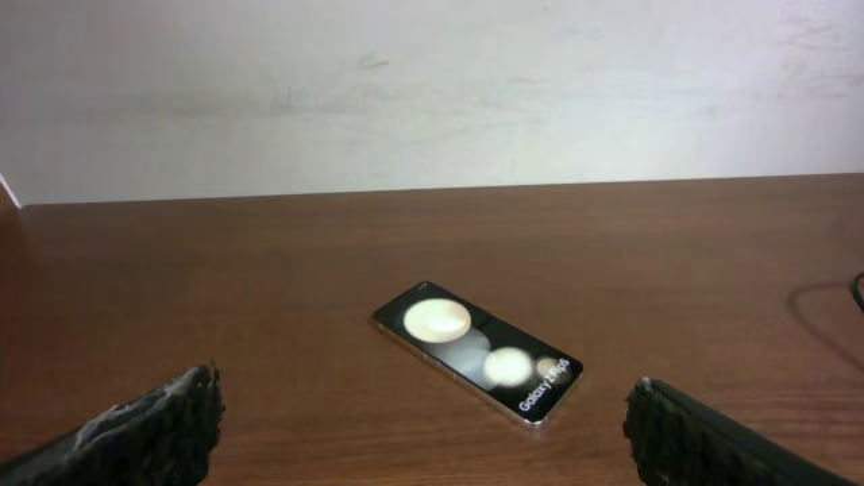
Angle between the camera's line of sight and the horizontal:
30°
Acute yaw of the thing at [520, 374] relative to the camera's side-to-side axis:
44°
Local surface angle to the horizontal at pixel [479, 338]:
1°
